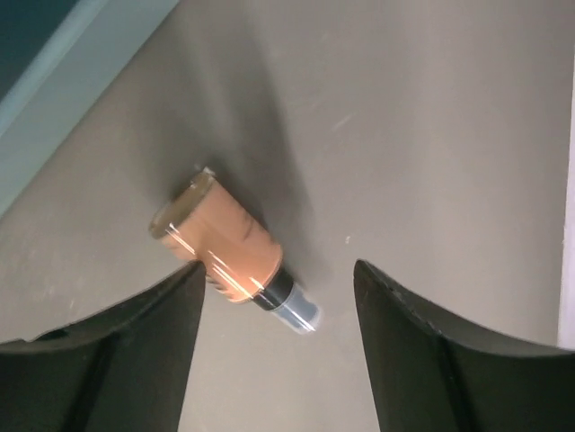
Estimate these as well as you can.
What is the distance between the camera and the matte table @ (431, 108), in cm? around 18 cm
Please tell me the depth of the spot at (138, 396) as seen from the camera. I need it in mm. around 81 mm
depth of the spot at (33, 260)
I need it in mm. around 170 mm
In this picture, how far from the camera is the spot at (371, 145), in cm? around 18 cm
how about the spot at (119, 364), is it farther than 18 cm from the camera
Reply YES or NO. NO
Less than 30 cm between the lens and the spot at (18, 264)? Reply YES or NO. YES
